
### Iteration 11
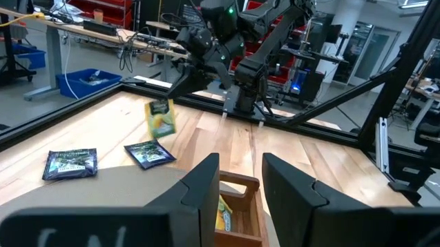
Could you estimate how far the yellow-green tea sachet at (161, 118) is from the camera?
Relative to the camera, the yellow-green tea sachet at (161, 118) sits at a depth of 43.8 cm.
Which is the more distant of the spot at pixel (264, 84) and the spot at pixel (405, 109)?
Of the spot at pixel (264, 84) and the spot at pixel (405, 109), the one farther from the camera is the spot at pixel (405, 109).
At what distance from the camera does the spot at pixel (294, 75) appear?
The z-distance from the camera to the spot at pixel (294, 75) is 365.7 cm.
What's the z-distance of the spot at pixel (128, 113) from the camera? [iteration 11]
The range from the camera to the spot at pixel (128, 113) is 53.3 cm.

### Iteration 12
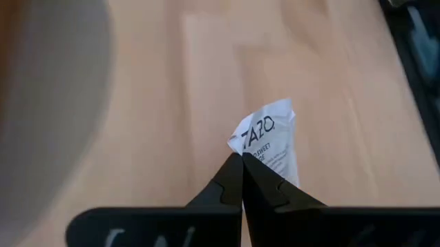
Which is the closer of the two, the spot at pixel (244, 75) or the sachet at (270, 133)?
Comparing the spot at pixel (244, 75) with the sachet at (270, 133), the nearer to the camera is the sachet at (270, 133).
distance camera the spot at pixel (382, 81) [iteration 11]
The spot at pixel (382, 81) is at a depth of 57.2 cm.
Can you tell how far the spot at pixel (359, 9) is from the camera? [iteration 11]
Relative to the camera, the spot at pixel (359, 9) sits at a depth of 411.8 cm.
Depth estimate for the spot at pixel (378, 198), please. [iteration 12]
The distance from the camera to the spot at pixel (378, 198) comes out to 16.5 cm.
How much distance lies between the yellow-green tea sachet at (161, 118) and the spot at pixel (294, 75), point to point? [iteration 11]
A straight line from the yellow-green tea sachet at (161, 118) to the spot at pixel (294, 75) would be 357.4 cm long.
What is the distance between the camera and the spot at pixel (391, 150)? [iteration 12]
Measured from the camera, the spot at pixel (391, 150) is 17.6 cm away.
